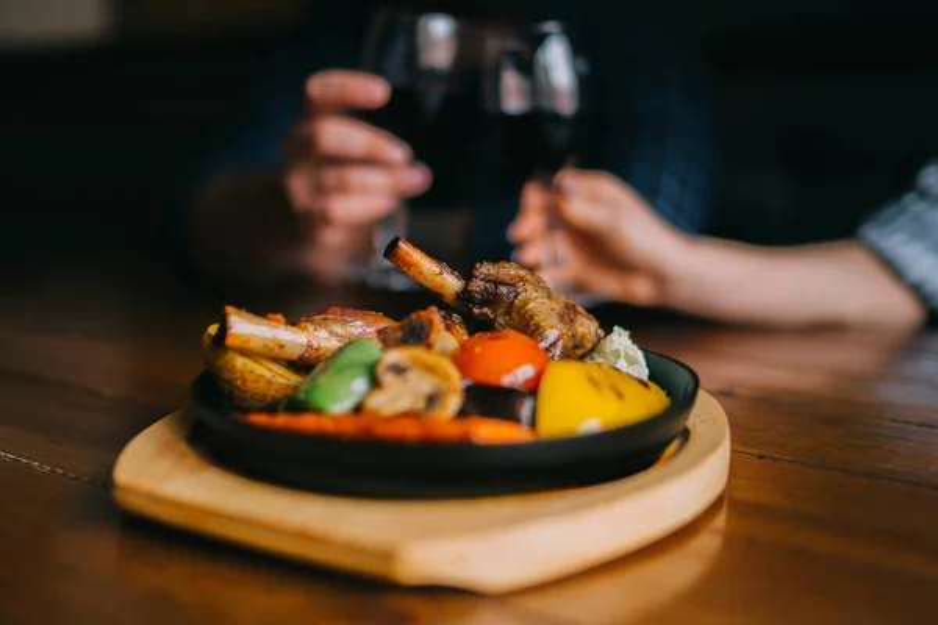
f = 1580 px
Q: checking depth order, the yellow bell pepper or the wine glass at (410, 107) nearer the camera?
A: the yellow bell pepper
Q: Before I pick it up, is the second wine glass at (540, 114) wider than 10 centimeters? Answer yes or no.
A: no
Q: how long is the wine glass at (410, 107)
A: 21.7 centimeters
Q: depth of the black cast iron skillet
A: 67.1 centimeters
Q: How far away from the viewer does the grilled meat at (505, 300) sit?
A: 82.3 centimeters
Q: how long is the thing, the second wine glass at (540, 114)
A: 21.2 centimeters
